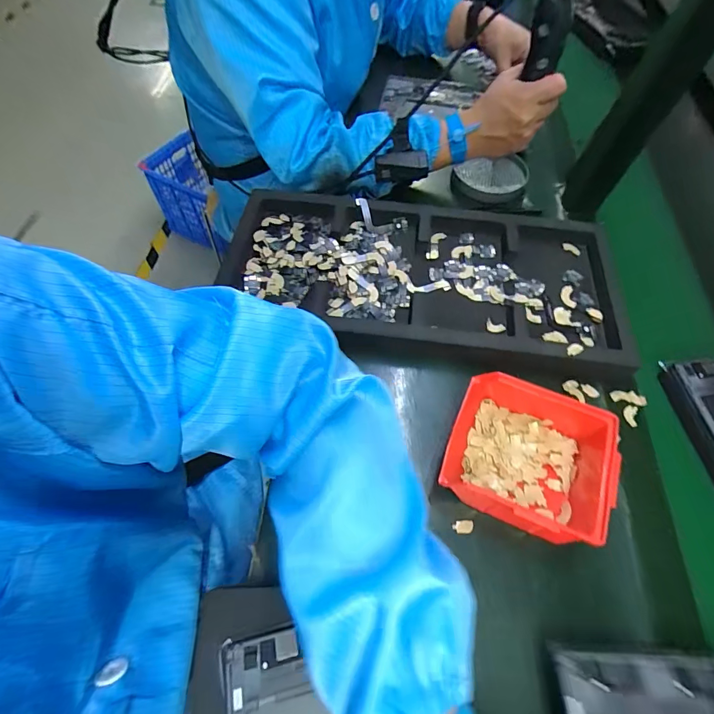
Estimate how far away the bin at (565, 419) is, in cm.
37.8
